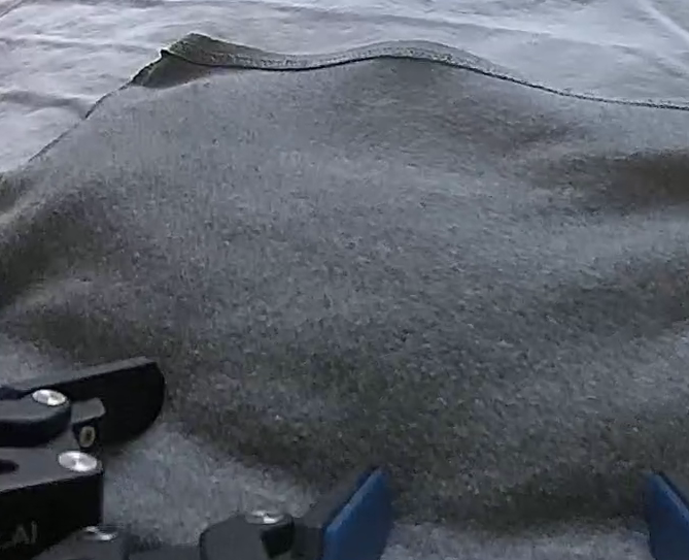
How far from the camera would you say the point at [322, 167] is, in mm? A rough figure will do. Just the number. 247
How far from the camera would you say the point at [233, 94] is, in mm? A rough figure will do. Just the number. 294
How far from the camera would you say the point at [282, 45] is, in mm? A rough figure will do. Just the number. 344
